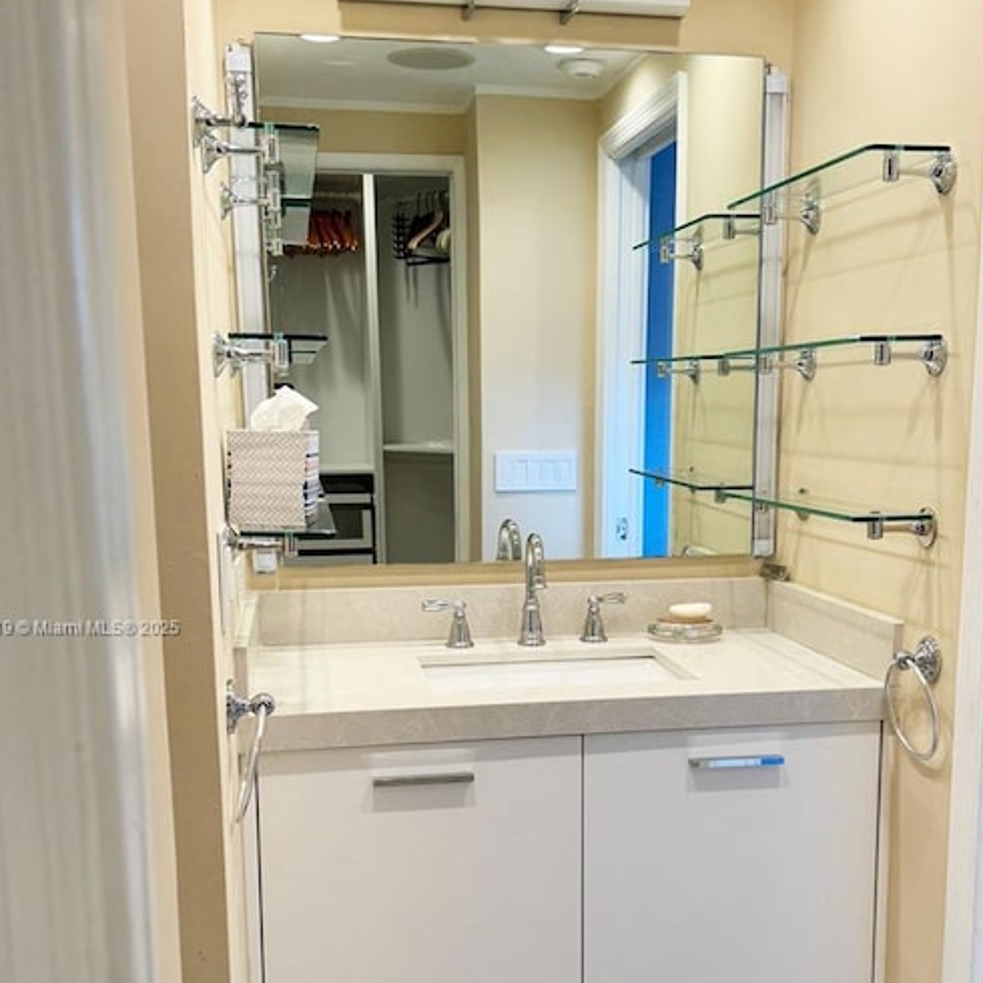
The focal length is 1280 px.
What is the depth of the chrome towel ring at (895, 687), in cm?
199.6
